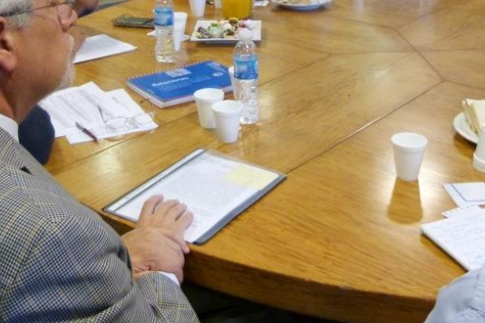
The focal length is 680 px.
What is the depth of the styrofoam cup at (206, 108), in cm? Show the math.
Edge pixels: (208, 87), (208, 129)
Actual span: about 9.8 cm
Apparent span = 129 - 87 = 42 px
Distance = focal length * actual span / apparent span = 680 * 9.8 / 42 = 158.7 cm
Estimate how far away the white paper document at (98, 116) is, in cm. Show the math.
Edge pixels: (55, 134), (149, 113)
Actual span: about 23.8 cm
Apparent span = sqrt((149 - 55)^2 + (134 - 113)^2) = 96 px
Distance = focal length * actual span / apparent span = 680 * 23.8 / 96 = 168.6 cm
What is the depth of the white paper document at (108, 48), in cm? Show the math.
Edge pixels: (73, 60), (135, 46)
Actual span: about 20.4 cm
Apparent span = sqrt((135 - 73)^2 + (60 - 46)^2) = 64 px
Distance = focal length * actual span / apparent span = 680 * 20.4 / 64 = 216.7 cm
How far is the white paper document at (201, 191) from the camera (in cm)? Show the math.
Edge pixels: (104, 210), (284, 176)
Actual span: about 35.9 cm
Apparent span = sqrt((284 - 104)^2 + (210 - 176)^2) = 183 px
Distance = focal length * actual span / apparent span = 680 * 35.9 / 183 = 133.4 cm
